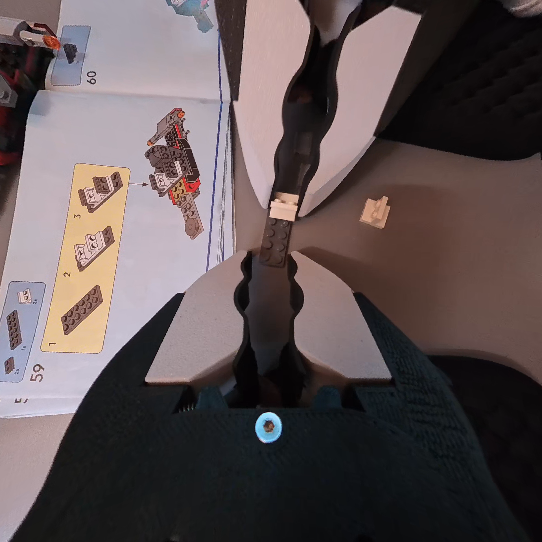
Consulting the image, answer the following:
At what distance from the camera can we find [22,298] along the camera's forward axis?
134 mm

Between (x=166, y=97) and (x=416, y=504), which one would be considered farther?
(x=166, y=97)

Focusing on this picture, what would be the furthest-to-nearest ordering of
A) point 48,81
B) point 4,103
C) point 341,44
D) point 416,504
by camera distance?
point 48,81 → point 4,103 → point 341,44 → point 416,504

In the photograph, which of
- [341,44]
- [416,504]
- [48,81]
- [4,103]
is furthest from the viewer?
[48,81]

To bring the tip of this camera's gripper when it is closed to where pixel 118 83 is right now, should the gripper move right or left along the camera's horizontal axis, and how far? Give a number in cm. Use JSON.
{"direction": "left", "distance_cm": 10.6}

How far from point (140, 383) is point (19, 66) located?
227mm

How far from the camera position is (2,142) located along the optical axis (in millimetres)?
139

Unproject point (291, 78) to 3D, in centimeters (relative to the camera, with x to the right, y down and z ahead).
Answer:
(0.9, -8.4, 9.9)

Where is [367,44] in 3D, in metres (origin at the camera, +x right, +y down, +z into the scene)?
(0.039, -0.092, 0.092)

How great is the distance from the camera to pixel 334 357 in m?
0.07

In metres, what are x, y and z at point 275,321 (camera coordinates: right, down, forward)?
(0.003, 0.031, 0.139)

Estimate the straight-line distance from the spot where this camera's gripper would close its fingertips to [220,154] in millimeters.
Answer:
78

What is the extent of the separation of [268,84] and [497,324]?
0.19 meters

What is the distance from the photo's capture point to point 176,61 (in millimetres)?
165

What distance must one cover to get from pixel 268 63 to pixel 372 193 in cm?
9.9

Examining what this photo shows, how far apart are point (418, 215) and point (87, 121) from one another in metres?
0.23

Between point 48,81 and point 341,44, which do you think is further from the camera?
point 48,81

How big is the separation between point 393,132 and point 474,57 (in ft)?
0.24

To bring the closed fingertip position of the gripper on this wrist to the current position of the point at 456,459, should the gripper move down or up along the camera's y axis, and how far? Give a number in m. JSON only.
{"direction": "down", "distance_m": 0.049}

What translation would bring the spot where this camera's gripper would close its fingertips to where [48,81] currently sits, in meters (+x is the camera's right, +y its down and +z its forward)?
(-0.153, -0.122, 0.014)

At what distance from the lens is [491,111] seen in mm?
149

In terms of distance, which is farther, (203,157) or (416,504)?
(203,157)

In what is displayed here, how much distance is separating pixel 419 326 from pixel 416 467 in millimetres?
119

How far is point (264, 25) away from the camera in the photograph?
0.297 ft

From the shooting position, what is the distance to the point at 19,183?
14.3cm

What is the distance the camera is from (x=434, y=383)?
62mm

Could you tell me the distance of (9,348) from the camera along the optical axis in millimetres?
129
